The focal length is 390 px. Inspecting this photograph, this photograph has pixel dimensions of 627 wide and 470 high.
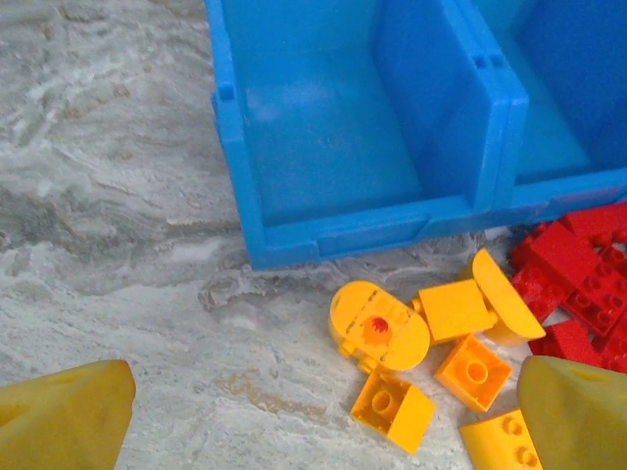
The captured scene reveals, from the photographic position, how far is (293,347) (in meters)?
0.25

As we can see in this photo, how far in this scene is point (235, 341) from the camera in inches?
9.96

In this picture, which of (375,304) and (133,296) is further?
(133,296)

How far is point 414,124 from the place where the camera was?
0.987 ft

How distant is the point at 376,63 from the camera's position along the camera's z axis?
14.11 inches

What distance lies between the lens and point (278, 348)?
252mm

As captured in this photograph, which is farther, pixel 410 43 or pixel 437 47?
pixel 410 43

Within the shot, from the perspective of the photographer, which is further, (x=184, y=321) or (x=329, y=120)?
(x=329, y=120)

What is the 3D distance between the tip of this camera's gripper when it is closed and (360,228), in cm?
14.7

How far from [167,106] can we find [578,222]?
13.40 inches

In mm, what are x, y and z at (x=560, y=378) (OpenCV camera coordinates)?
(49, 29, 77)

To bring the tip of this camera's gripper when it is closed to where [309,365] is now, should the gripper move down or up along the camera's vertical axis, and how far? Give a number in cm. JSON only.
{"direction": "down", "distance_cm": 4.9}

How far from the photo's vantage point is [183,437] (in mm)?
227

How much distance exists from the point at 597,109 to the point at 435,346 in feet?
0.77

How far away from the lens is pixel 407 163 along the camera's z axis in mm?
316

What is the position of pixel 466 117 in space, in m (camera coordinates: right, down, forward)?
(0.088, -0.070, 0.227)

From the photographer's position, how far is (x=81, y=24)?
0.38 metres

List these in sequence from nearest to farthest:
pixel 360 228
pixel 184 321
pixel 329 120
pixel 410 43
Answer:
1. pixel 360 228
2. pixel 184 321
3. pixel 410 43
4. pixel 329 120

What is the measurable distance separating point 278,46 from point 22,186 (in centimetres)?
24.8

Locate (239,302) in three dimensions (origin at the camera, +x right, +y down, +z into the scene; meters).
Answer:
(-0.054, 0.046, 0.265)

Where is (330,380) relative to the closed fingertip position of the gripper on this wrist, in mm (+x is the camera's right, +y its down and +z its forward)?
(7, 57, 152)

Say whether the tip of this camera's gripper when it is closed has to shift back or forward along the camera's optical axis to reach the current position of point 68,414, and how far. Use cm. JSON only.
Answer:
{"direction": "back", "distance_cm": 2.1}

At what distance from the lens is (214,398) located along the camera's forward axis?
237 mm

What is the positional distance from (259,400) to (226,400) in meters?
0.02

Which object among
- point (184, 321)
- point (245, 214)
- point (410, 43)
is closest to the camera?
point (245, 214)

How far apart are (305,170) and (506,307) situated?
176 mm

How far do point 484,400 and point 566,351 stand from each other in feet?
0.20
